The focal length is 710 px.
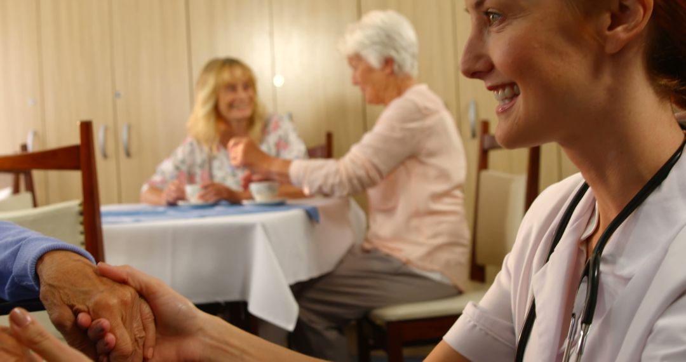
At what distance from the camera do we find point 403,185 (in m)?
2.45

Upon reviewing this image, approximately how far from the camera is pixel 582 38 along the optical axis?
29.4 inches

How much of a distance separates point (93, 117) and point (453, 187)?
2455 millimetres

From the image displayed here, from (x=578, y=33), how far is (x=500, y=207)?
5.87 feet

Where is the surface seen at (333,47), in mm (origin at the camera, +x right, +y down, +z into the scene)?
(-53, -715, 3807)

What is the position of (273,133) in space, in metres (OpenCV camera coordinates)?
(-0.32, -0.22, 3.25)

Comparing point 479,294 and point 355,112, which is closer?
point 479,294

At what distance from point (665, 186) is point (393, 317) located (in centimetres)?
149

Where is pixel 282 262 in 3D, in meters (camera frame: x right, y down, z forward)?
(-0.17, 0.23, 2.03)

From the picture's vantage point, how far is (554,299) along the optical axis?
0.81m

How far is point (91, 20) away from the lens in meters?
4.03

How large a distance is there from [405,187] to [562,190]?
4.85 ft

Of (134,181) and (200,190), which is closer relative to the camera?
(200,190)

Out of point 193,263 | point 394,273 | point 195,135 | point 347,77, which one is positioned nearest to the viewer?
point 193,263

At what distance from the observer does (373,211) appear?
2561 millimetres

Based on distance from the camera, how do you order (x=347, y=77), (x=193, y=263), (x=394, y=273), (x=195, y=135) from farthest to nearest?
(x=347, y=77), (x=195, y=135), (x=394, y=273), (x=193, y=263)

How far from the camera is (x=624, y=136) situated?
76cm

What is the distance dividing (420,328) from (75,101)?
8.99 feet

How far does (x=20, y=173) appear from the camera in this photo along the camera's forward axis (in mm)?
3934

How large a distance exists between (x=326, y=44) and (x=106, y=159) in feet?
4.56

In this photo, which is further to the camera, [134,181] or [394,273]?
[134,181]

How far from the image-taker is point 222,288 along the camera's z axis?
194cm

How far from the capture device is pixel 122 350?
875 millimetres
